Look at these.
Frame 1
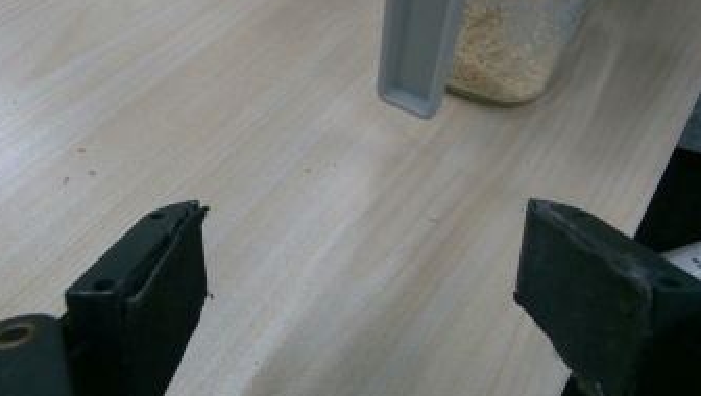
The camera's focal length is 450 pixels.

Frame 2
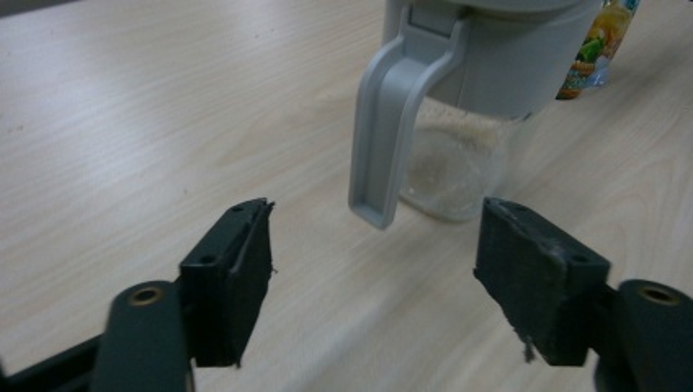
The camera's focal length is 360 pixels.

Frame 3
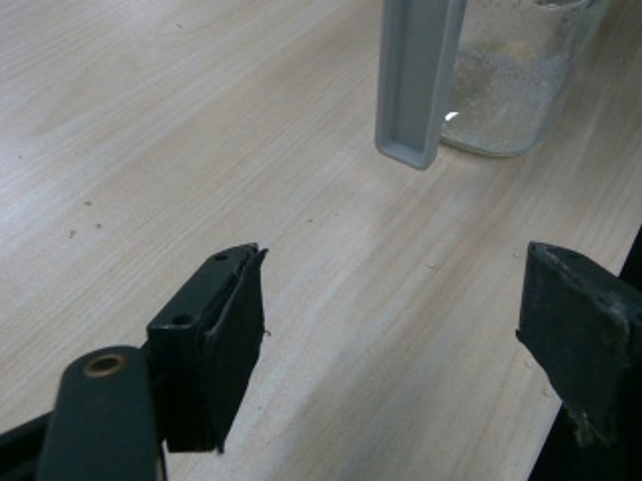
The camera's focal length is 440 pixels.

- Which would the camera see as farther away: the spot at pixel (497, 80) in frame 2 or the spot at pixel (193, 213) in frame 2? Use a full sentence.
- For the spot at pixel (497, 80) in frame 2 versus the spot at pixel (193, 213) in frame 2, the deeper object is the spot at pixel (193, 213) in frame 2.
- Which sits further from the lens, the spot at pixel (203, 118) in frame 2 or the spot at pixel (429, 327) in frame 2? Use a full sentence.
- When the spot at pixel (429, 327) in frame 2 and the spot at pixel (203, 118) in frame 2 are compared by camera distance, the farther is the spot at pixel (203, 118) in frame 2.
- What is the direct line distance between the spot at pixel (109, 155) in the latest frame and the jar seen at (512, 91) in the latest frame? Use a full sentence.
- The straight-line distance between the spot at pixel (109, 155) in the latest frame and the jar seen at (512, 91) in the latest frame is 173 mm.
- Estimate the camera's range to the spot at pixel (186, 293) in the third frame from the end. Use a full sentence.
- From where the picture was taken, the spot at pixel (186, 293) in the third frame from the end is about 85 mm away.
